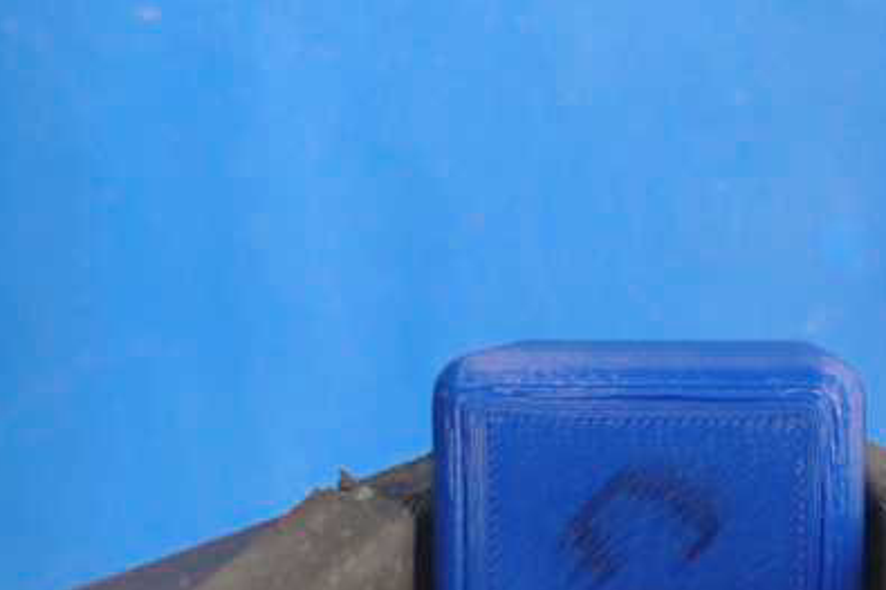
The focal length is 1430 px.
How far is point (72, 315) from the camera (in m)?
0.35
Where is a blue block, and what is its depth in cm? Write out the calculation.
Position in the image: (649, 566)
Edges: (436, 568), (860, 568)
Apparent span = 860 - 436 = 424 px
True span ≈ 3.8 cm
Distance = focal length × true span / apparent span = 1430 × 3.8 / 424 = 12.8 cm
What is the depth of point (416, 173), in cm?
35.6
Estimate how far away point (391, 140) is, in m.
0.35
